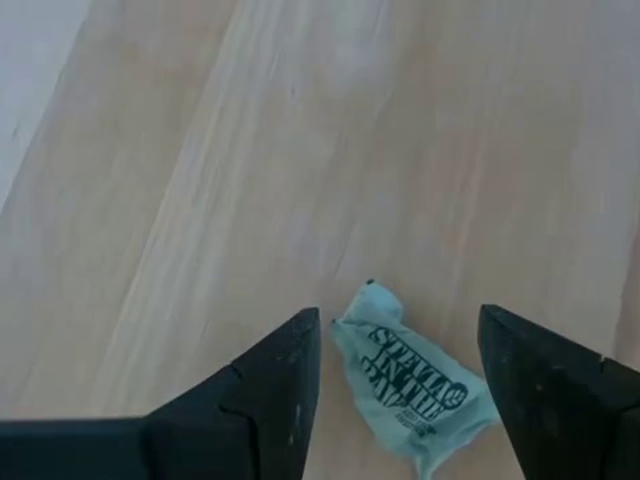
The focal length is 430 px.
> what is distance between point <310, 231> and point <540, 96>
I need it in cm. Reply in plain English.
~8.3 centimetres
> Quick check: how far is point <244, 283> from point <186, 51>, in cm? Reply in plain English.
Around 7.8 centimetres, point to point.
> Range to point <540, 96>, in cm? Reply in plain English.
Looks like 12.9 centimetres.
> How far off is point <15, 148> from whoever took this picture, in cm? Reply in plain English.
Around 14.3 centimetres.
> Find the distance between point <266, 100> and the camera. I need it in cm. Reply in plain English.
Approximately 13.7 centimetres.
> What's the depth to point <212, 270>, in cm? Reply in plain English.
12.9 centimetres from the camera.
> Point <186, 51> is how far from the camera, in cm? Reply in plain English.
It's 14.3 centimetres away.
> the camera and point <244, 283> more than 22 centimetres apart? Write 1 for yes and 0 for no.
0
